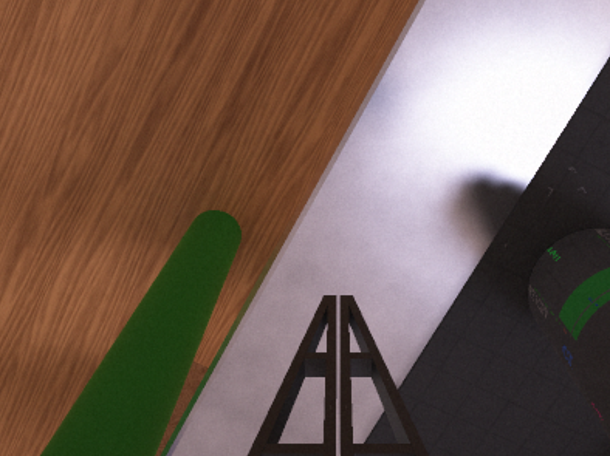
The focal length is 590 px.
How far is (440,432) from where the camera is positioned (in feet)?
0.917

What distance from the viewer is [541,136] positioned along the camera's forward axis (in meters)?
0.229

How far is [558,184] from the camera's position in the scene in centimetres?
23.3

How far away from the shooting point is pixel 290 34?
3.004 feet

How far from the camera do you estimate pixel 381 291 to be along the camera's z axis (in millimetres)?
257

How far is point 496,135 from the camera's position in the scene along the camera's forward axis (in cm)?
23.0

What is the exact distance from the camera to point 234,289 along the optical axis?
1.086 meters

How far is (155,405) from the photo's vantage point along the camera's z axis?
1.934ft
